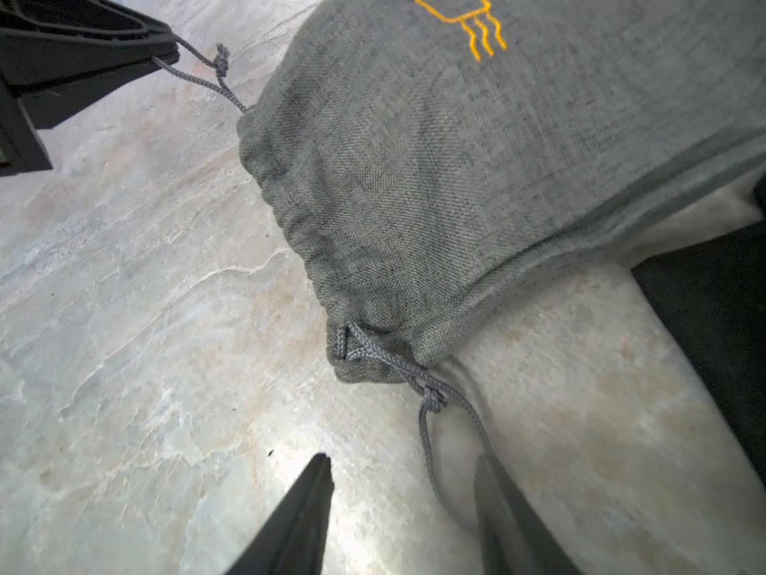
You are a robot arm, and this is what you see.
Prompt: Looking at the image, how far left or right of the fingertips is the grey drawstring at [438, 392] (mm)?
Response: right by 12

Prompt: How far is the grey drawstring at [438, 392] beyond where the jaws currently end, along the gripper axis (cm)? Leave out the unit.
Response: 4.1

